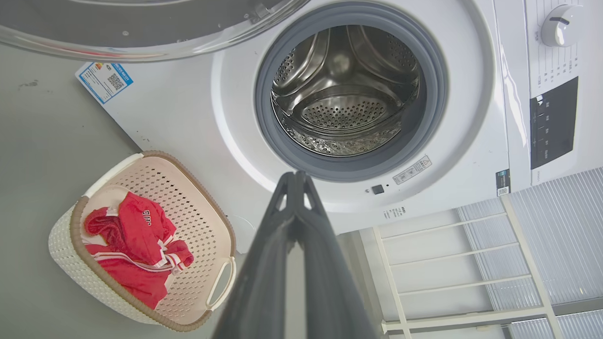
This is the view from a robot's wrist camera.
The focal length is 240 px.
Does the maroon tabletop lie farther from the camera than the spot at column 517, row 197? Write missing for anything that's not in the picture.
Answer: missing
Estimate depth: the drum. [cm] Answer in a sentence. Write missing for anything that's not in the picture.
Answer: The depth is 81cm.
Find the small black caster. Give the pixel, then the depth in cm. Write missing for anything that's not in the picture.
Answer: missing
